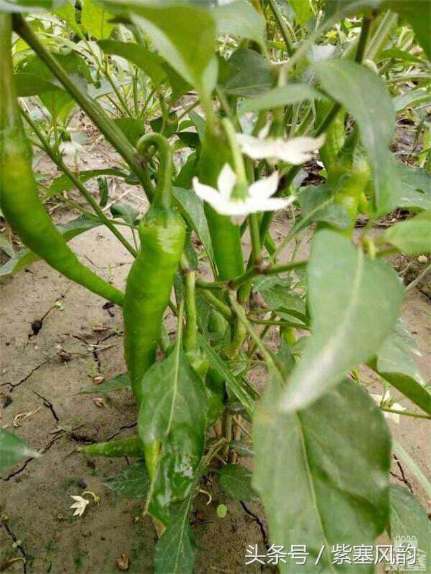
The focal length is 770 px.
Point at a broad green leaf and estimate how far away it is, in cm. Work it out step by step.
Position in the image: (322, 473)
Opposite edges: (322, 396), (324, 571)
Size in the image = √((324 - 322)² + (571 - 396)²) = 175 px
Real size ≈ 6.3 cm
Distance from the camera = focal length × real size / size in the image = 770 × 6.3 / 175 = 27.7 cm
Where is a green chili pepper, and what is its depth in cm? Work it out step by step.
Position in the image: (151, 270)
Opposite edges: (137, 402), (166, 139)
Size in the image = √((166 - 137)² + (402 - 139)²) = 265 px
Real size ≈ 10.9 cm
Distance from the camera = focal length × real size / size in the image = 770 × 10.9 / 265 = 31.7 cm
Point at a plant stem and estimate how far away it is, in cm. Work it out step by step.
Position in the image: (85, 103)
Opposite edges: (13, 15), (152, 195)
Size in the image = √((152 - 13)² + (195 - 15)²) = 227 px
Real size ≈ 8.7 cm
Distance from the camera = focal length × real size / size in the image = 770 × 8.7 / 227 = 29.5 cm
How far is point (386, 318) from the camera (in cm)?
21.9
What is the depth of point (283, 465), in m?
0.28
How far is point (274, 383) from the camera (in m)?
0.29
